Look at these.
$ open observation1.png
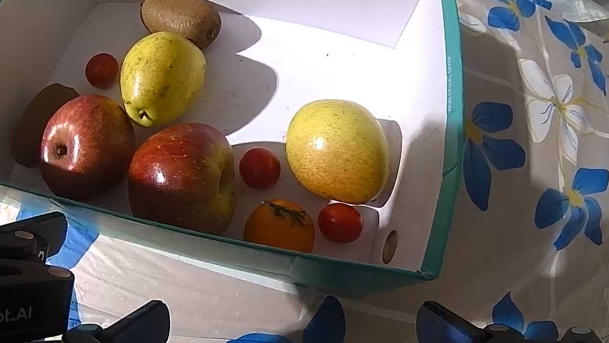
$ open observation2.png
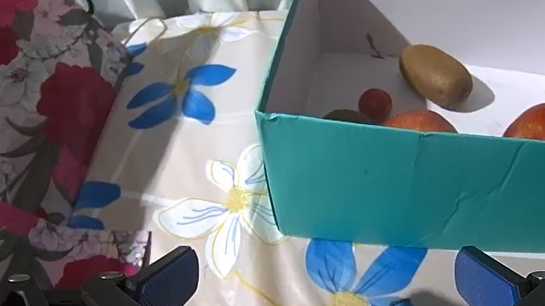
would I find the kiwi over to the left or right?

Right

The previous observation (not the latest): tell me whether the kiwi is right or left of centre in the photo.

Left

